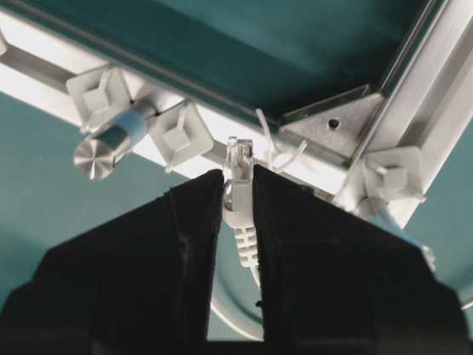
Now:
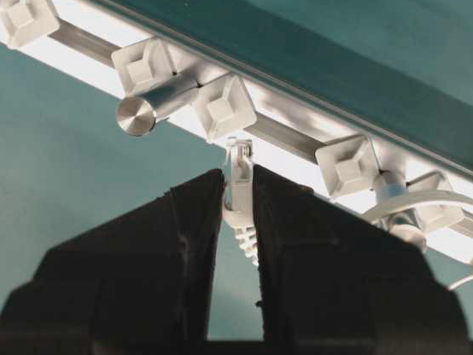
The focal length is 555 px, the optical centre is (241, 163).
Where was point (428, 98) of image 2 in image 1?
[197, 34]
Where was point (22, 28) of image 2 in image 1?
out of view
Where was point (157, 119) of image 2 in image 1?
moved
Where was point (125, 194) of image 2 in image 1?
out of view
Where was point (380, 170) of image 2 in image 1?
[133, 101]
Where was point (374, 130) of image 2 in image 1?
[131, 63]
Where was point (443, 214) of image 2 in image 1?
[191, 143]
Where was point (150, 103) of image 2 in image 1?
moved
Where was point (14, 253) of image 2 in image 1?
out of view
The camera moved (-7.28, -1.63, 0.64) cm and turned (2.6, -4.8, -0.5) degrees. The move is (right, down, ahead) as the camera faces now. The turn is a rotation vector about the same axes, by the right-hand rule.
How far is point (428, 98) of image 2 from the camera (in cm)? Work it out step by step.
Same point in image 1: (197, 34)
Lens distortion: small
With the camera's turn undone = (197, 34) rotated by (-2.6, 4.8, 0.5) degrees = (245, 60)
Shift in x = 245 − 428 = -183 px
Pixels from centre = 245 − 241 = 4 px
Depth = (focal length × move right − pixels from centre × move ahead) / shift = (555 × (-7.28) − 4 × 0.64) / (-183) = (-4040.4 − 2.56) / (-183) = -4042.96 / (-183) = 22.1 cm
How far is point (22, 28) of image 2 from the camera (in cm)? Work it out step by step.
Same point in image 1: out of view, so can't triangulate
Estimated depth ≈ 20.5 cm
